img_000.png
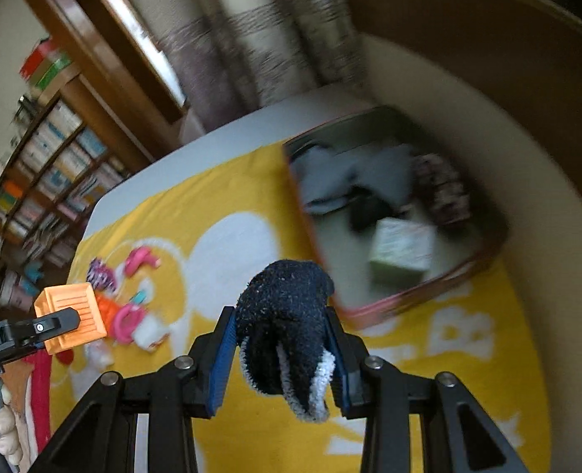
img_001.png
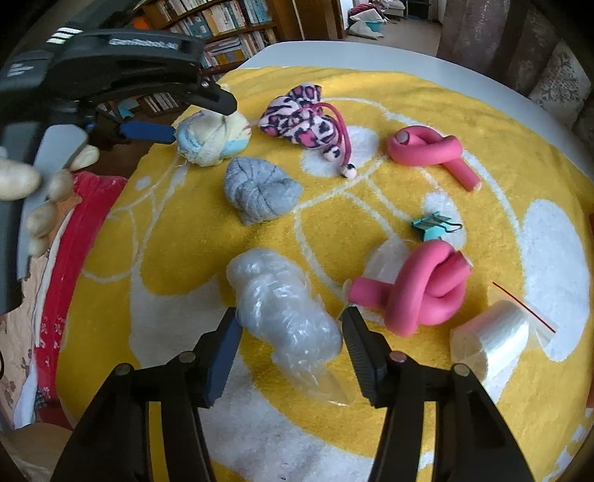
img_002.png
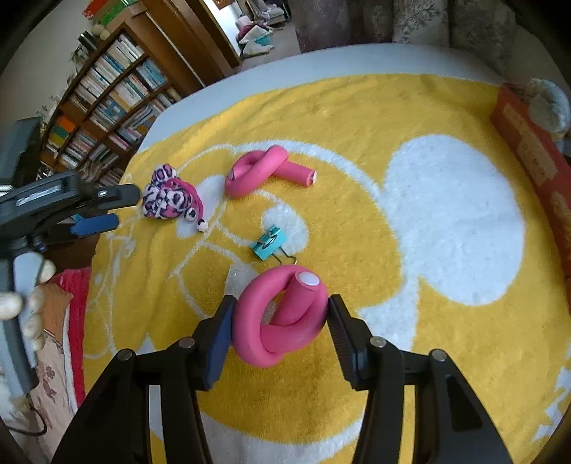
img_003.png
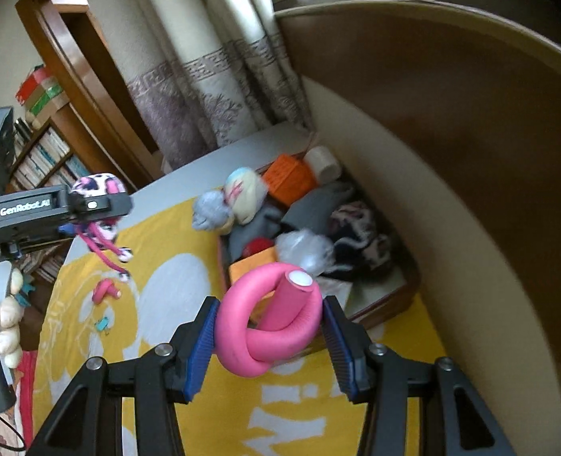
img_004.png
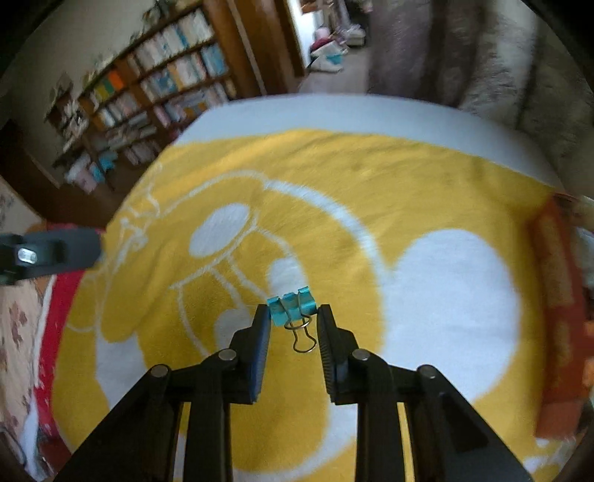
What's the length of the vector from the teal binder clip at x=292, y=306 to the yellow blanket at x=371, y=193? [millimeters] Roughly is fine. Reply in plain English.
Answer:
They're about 150 mm apart.
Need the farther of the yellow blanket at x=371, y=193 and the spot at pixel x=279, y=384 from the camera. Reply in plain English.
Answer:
My answer is the yellow blanket at x=371, y=193.
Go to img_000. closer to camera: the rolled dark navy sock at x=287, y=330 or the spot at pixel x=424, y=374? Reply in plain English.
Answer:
Pretty sure it's the rolled dark navy sock at x=287, y=330.
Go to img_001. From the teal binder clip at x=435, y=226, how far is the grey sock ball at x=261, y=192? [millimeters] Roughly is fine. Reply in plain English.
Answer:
It's about 112 mm.
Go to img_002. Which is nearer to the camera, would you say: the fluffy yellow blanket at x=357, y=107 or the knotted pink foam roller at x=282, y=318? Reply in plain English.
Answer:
The knotted pink foam roller.
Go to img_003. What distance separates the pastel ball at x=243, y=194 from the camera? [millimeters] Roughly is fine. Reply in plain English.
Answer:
273 mm from the camera.
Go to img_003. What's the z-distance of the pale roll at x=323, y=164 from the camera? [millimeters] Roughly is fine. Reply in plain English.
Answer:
Roughly 293 mm.
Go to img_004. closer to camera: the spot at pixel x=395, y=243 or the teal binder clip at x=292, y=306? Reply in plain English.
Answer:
The teal binder clip at x=292, y=306 is the nearer one.
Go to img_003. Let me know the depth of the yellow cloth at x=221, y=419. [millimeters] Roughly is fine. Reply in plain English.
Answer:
I'd say 193 mm.
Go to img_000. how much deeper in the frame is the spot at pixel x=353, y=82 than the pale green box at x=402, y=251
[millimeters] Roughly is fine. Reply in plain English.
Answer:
Something like 203 mm.
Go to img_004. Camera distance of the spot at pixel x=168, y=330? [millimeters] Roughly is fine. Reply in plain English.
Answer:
Approximately 180 mm.
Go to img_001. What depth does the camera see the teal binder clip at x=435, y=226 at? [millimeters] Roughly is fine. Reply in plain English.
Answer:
Somewhere near 128 mm.
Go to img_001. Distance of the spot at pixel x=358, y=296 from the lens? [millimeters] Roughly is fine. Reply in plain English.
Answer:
Looks like 114 mm.
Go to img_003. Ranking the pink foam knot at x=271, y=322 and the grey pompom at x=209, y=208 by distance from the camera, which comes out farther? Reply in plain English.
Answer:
The grey pompom.
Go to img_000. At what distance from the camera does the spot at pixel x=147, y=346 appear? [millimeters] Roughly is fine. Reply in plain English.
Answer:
Depth: 256 mm.
